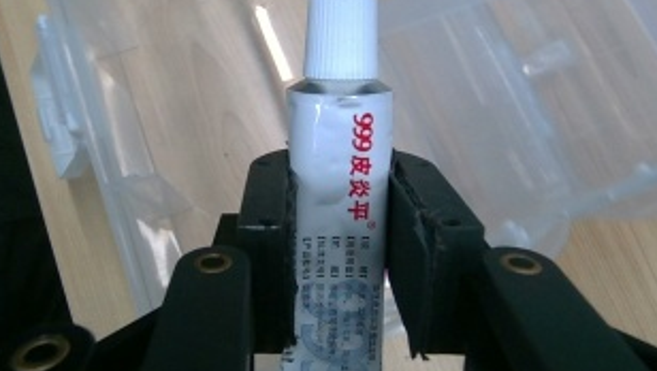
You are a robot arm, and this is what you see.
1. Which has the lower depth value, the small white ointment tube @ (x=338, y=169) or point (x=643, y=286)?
The small white ointment tube @ (x=338, y=169).
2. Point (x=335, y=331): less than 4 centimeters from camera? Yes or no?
No.
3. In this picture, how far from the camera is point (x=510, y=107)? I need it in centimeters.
Approximately 32.6 centimeters.
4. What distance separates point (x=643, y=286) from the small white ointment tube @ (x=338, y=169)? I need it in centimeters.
Approximately 30.3 centimeters.
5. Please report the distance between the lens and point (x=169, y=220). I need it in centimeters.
Approximately 28.7 centimeters.
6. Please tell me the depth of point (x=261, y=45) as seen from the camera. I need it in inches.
Approximately 12.4 inches.
